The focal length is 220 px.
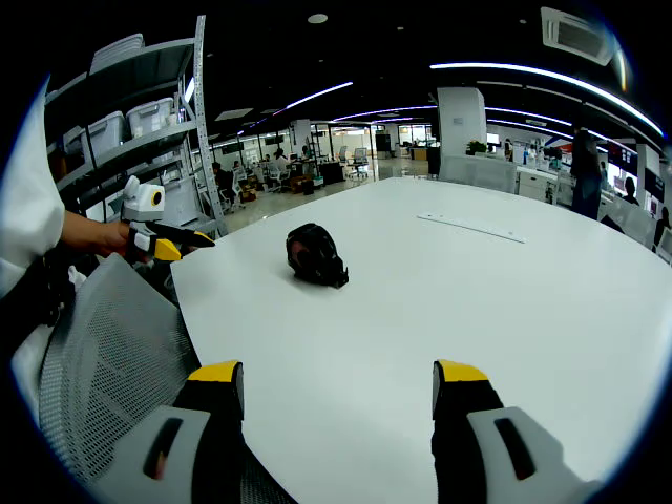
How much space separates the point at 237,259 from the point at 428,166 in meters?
5.644

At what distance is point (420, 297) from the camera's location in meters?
0.286

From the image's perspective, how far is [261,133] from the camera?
495.0 centimetres

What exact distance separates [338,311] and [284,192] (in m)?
4.932

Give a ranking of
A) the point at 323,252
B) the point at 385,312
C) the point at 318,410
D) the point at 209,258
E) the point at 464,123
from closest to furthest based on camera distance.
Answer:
1. the point at 318,410
2. the point at 385,312
3. the point at 323,252
4. the point at 209,258
5. the point at 464,123

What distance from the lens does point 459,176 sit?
1.005m

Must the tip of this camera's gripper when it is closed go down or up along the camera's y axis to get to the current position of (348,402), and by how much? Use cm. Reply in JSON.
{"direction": "down", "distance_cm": 6.7}

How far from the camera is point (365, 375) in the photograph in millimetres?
195

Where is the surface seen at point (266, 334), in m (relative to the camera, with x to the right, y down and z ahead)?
(-0.093, 0.094, 0.259)

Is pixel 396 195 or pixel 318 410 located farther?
pixel 396 195

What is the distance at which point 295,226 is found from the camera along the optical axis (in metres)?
0.608

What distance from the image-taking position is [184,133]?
2.779 feet

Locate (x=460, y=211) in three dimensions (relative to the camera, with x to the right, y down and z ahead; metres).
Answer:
(0.359, -0.144, 0.583)

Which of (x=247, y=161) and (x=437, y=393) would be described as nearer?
(x=437, y=393)

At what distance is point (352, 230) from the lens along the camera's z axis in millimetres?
528

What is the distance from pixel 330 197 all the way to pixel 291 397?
0.787m

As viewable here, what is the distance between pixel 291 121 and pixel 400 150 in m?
3.010

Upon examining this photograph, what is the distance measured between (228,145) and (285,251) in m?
5.925

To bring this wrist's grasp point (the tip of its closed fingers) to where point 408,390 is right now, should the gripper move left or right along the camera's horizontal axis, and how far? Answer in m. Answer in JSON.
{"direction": "right", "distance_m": 0.060}

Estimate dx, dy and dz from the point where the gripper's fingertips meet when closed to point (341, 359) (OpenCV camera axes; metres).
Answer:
(-0.002, 0.043, 0.091)

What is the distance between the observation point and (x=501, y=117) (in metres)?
3.983

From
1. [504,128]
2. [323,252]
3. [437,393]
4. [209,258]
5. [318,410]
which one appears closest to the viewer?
[437,393]

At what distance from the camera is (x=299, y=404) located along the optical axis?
0.172m

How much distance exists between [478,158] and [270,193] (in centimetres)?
480.2

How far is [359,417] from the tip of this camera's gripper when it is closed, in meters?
0.080

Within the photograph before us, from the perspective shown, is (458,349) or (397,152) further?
(397,152)

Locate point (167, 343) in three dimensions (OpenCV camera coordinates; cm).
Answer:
(-23.9, 11.7, 22.3)
